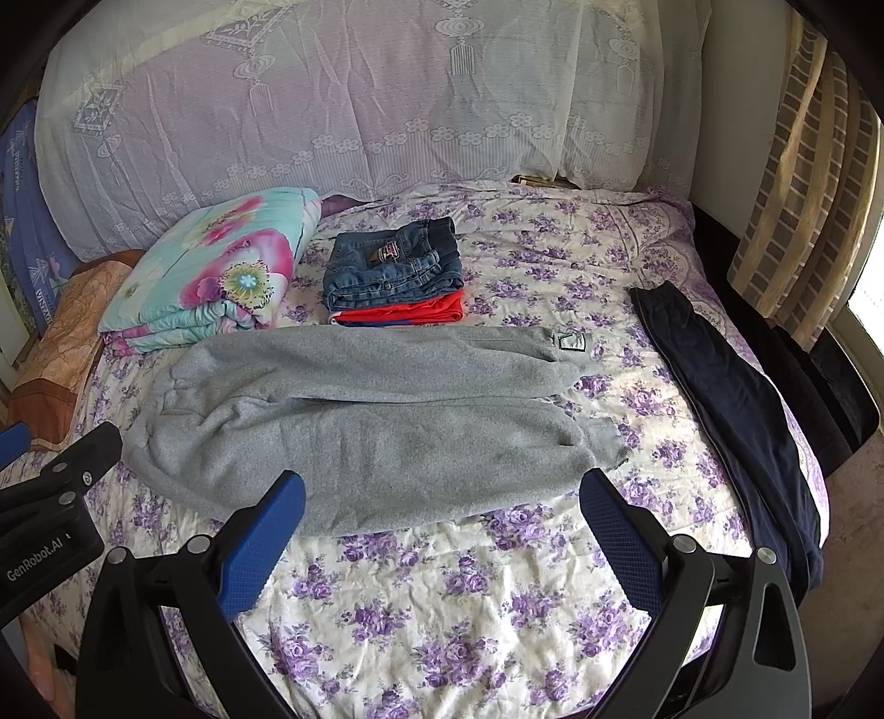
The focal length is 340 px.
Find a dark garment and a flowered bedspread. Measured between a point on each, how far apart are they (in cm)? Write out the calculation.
Dark garment: pixel (412, 263), depth ≈ 50.3 cm
Flowered bedspread: pixel (495, 613), depth ≈ 27.4 cm
Offset in the image plane ≈ 41.7 cm
Depth offset = 50.3 - 27.4 = 22.9 cm
Distance = sqrt(offset in the image plane^2 + depth offset^2) = sqrt(41.7^2 + 22.9^2) = 47.6 cm
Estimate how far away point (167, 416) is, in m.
0.360
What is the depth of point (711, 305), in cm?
63.9
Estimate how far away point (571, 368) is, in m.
0.464
